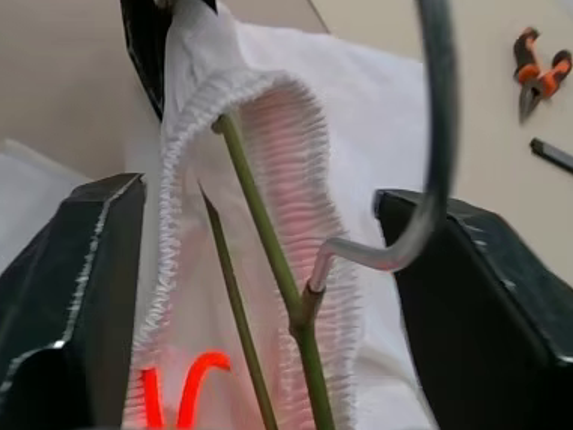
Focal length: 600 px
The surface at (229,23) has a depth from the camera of 8.1 inches.
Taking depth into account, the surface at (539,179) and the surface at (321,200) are 13.4 inches apart.
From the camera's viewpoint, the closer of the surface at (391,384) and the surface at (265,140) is the surface at (265,140).
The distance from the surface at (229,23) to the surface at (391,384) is 6.7 inches.
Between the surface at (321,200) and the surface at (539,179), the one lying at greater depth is the surface at (539,179).
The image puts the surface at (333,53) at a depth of 16.4 inches.
